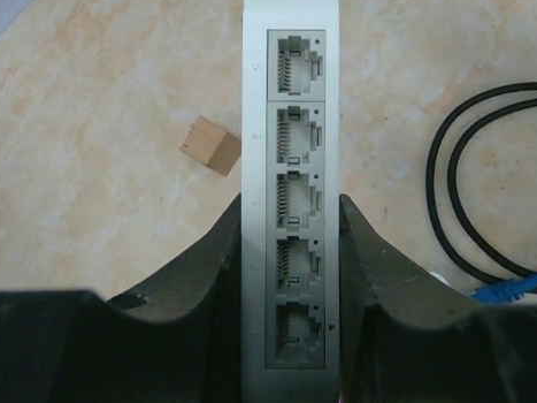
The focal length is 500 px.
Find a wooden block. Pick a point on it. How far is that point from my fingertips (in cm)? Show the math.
Where the fingertips would meet: pixel (294, 206), depth ≈ 14.9 cm
Wooden block: pixel (209, 146), depth ≈ 35.4 cm
Ahead = object depth - fingertip depth = 35.4 - 14.9 = 20.5 cm
Right of the fingertips ≈ -6.0 cm
Down from the fingertips ≈ -1.6 cm
Distance = sqrt(ahead^2 + right^2 + down^2) = sqrt(20.5^2 + (-6.0)^2 + (-1.6)^2) = 21.4 cm
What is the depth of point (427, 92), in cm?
33.3
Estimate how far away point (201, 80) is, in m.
0.42
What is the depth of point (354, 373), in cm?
9.1
